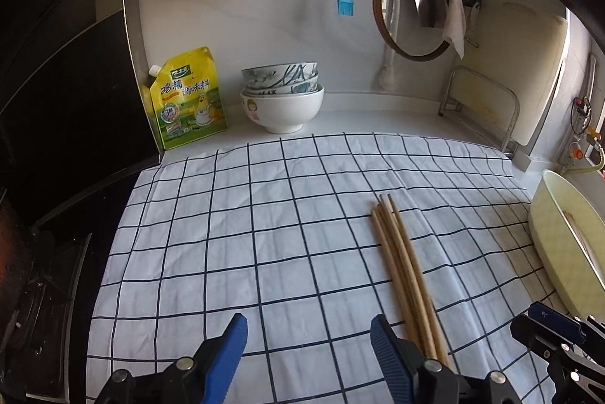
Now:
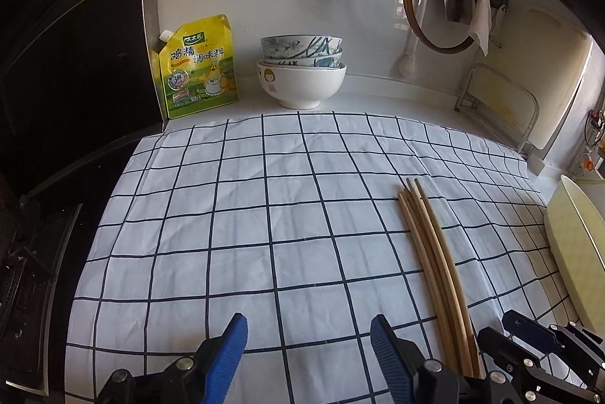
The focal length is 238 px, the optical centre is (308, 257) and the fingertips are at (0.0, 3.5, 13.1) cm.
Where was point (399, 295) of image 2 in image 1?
[368, 303]
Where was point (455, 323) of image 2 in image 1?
[421, 327]
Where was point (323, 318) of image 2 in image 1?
[300, 326]
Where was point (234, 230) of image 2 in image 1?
[225, 255]
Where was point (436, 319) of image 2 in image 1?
[404, 323]
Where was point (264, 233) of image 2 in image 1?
[250, 256]
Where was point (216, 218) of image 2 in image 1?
[210, 245]
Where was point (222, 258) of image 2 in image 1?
[216, 279]
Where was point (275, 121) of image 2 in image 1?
[259, 149]
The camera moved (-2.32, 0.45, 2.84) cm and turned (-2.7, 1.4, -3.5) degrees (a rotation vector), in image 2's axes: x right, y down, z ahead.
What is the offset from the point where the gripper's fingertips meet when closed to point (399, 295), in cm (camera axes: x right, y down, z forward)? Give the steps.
Match in image 1: (368, 303)
Lens distortion: too large to triangulate
Estimated depth ≈ 15.8 cm
Right of the camera ≈ 6.4 cm
Down from the camera ≈ 2.7 cm
Offset = (right, down, depth) - fingertips = (6.4, 2.7, 15.8) - (0.0, 3.5, 13.1) = (6.4, -0.8, 2.7) cm
If I closed now, would that point be between the fingertips? no
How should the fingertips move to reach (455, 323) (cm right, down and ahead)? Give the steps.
Match in image 1: (421, 327)
Lens distortion: too large to triangulate
Estimated depth ≈ 13.8 cm
Right of the camera ≈ 10.2 cm
Down from the camera ≈ 4.6 cm
Offset = (right, down, depth) - fingertips = (10.2, 4.6, 13.8) - (0.0, 3.5, 13.1) = (10.2, 1.1, 0.7) cm
If I closed now, would that point be between the fingertips? no
